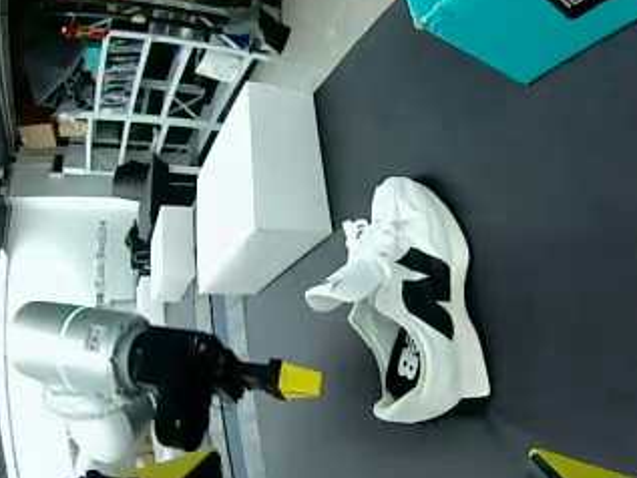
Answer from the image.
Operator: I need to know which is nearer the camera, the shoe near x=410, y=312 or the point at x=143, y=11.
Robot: the shoe near x=410, y=312
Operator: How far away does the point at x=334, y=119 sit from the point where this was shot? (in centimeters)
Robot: 73.7 centimeters
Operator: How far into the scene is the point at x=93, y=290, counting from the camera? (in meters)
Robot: 4.173 meters
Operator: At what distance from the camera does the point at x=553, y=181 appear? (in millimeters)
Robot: 360 millimeters
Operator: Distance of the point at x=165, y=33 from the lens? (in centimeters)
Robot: 303.1 centimeters
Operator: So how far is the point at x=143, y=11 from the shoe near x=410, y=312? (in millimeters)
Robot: 3392 millimeters
